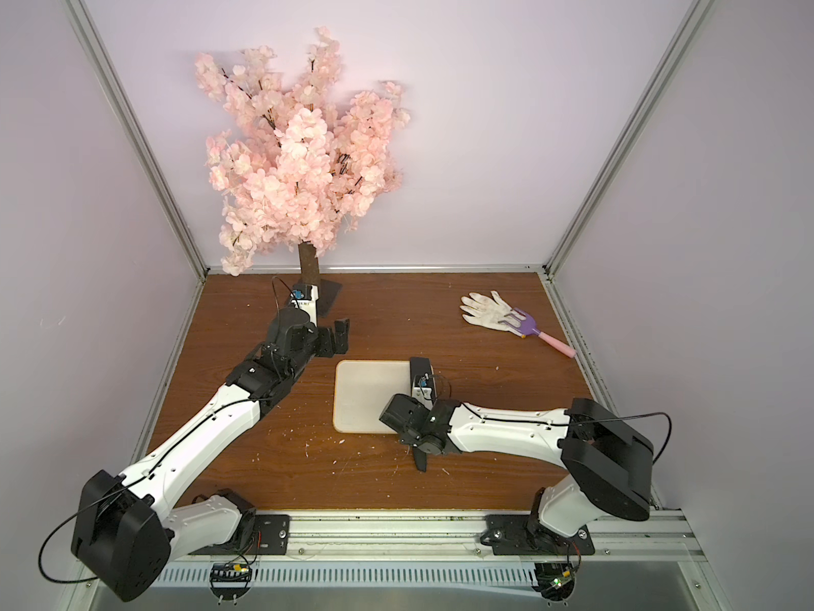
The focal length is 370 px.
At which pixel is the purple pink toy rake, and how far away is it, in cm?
(528, 328), 106.5 cm
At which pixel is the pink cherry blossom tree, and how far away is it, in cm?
(279, 189), 63.3 cm
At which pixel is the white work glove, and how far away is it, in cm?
(479, 309), 112.3 cm
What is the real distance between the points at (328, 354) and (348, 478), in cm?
31.4
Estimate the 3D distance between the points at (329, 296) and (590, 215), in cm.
80.0
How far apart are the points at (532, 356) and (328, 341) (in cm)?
63.8
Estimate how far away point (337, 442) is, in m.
0.872
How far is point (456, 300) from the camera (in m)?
1.152
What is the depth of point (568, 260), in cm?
119.8
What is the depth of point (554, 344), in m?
1.031
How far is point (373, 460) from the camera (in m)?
0.849
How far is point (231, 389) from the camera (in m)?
0.542
